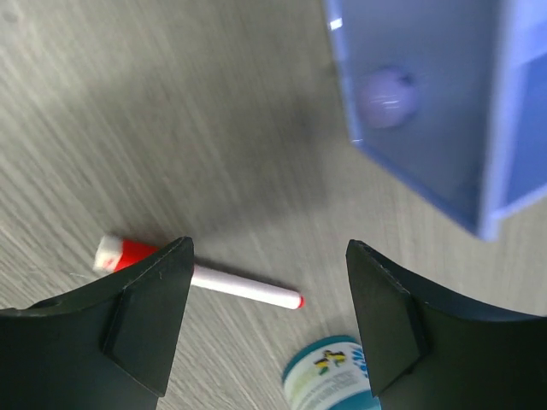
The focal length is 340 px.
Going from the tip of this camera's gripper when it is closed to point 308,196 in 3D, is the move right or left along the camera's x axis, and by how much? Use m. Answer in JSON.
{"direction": "right", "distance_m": 0.019}

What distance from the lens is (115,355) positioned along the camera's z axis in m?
0.077

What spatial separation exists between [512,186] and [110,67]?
141 mm

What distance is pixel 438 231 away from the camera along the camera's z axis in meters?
0.213

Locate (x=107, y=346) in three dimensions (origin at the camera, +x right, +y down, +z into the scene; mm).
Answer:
(-37, 31, 73)

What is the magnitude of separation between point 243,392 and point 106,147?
0.188 m

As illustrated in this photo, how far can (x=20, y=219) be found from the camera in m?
0.127

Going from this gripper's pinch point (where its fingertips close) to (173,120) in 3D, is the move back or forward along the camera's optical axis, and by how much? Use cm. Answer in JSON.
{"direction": "back", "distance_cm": 2.2}

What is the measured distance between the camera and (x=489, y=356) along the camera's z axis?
0.053 m

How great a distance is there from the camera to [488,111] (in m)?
0.077

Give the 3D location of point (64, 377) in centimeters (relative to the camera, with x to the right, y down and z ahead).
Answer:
(-3.9, 3.2, 6.2)

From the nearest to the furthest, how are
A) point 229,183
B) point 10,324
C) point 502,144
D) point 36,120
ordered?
point 10,324
point 502,144
point 36,120
point 229,183

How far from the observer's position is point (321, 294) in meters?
0.205

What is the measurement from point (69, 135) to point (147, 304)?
0.225 feet

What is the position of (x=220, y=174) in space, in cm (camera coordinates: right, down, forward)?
(-2.4, -1.3, 14.5)

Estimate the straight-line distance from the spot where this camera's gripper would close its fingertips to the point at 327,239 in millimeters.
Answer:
47

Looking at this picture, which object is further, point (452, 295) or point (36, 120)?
point (36, 120)

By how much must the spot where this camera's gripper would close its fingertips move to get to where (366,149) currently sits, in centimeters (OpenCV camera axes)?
(4.4, -4.3, 0.2)

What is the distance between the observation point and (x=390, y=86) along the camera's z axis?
0.339 ft

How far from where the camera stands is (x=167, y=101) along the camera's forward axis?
12.3cm

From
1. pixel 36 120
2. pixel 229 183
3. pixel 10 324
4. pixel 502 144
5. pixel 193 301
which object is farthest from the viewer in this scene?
pixel 193 301

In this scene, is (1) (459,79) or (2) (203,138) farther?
(2) (203,138)

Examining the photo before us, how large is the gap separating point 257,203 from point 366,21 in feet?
0.283

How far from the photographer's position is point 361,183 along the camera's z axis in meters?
0.173

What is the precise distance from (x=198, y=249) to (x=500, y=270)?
0.240 meters

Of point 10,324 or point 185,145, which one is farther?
point 185,145

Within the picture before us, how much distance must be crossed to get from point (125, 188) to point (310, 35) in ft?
0.311
